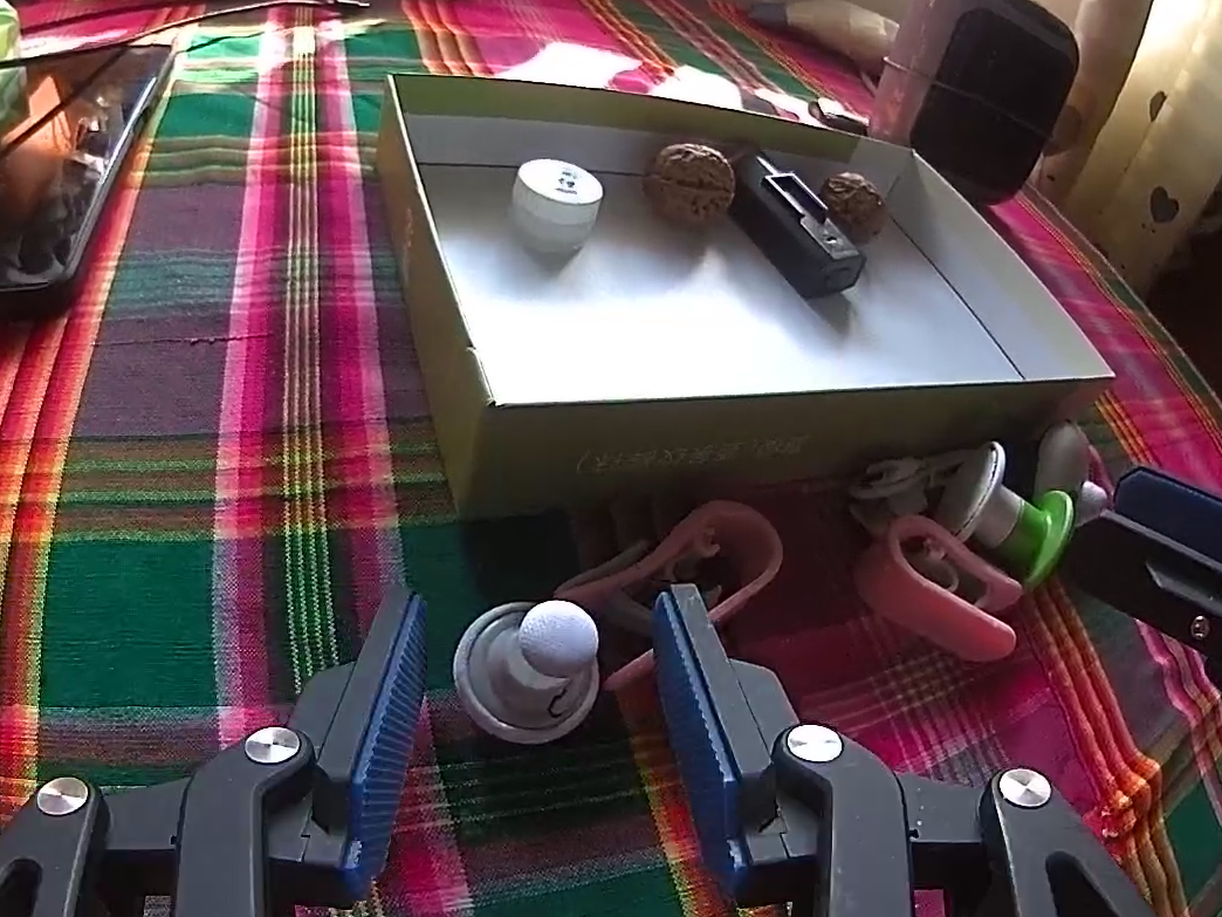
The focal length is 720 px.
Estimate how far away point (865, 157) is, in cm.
28.4
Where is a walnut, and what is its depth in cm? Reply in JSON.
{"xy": [692, 178], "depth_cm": 23.0}
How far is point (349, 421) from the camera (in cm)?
16.1
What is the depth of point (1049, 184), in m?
0.475
